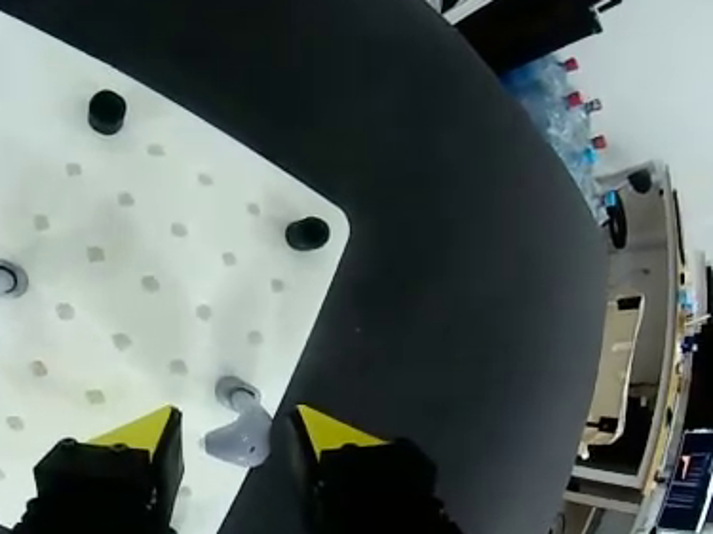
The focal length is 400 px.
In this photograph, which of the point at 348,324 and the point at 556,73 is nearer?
the point at 348,324

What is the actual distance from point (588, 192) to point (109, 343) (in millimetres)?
1676

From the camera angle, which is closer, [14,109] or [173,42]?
[14,109]

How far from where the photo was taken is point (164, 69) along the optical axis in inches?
4.85

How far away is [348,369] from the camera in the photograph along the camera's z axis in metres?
0.163

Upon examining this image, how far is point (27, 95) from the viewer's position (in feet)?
0.288

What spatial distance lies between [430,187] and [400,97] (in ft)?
0.161

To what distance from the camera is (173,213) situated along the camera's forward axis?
11.8 centimetres

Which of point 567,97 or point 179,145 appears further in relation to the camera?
point 567,97

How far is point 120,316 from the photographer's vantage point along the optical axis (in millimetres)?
105

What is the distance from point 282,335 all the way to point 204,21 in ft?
0.427

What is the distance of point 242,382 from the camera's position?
0.123 m

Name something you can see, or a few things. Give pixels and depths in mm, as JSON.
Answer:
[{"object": "lavender earbud", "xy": [240, 436], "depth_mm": 94}]

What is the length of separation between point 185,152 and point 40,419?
9.9cm

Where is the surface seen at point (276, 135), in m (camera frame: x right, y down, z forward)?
(-0.030, -0.052, 0.150)

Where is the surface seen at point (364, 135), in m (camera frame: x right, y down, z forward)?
(0.005, -0.060, 0.179)

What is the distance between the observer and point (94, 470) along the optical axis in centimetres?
6.3

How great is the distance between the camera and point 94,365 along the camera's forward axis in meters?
0.099
